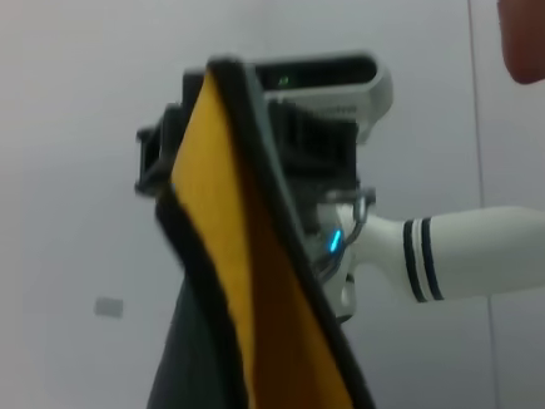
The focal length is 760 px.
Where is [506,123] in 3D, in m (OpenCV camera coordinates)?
(0.452, -0.155, 1.514)

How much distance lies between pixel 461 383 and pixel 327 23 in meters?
0.731

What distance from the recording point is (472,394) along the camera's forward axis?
1.463 meters

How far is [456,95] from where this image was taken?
151.2 cm

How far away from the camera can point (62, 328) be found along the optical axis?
31.75 inches

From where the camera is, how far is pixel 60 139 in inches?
32.15

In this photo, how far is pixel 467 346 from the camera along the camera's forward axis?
1.466 meters

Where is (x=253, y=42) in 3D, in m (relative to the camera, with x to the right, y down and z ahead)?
(-0.021, -0.179, 0.856)

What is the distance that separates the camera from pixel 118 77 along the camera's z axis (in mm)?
829

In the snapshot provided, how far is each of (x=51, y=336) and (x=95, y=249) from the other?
4.11 inches

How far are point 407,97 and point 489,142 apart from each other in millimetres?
181

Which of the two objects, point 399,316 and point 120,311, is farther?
point 399,316

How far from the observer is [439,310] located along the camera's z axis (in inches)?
57.38

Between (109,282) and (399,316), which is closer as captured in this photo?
(109,282)

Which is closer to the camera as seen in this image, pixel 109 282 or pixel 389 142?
pixel 109 282

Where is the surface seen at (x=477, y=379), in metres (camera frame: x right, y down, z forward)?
(0.392, 0.335, 1.464)

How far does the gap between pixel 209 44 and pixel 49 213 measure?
25.3 cm

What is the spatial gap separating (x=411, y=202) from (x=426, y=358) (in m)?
0.298

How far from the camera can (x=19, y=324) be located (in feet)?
2.626

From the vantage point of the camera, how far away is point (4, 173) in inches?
31.74

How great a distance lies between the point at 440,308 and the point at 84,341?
0.835 metres
